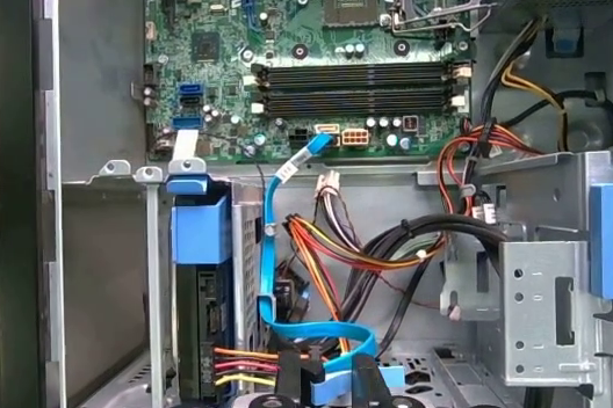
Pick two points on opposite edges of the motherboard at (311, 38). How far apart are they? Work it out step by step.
Real size ≈ 24.3 cm
Edges: (146, 38), (470, 38)
Size in pixels = 470 − 146 = 324 px
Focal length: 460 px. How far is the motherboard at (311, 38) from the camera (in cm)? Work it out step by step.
Depth = focal length × real size ÷ size in pixels = 460 × 24.3 ÷ 324 = 34.5 cm
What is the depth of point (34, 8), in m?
0.20
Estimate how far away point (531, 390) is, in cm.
20.7
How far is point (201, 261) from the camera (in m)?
0.21
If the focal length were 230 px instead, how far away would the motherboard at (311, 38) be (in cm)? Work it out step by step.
Depth = focal length × real size ÷ size in pixels = 230 × 24.3 ÷ 324 = 17.2 cm
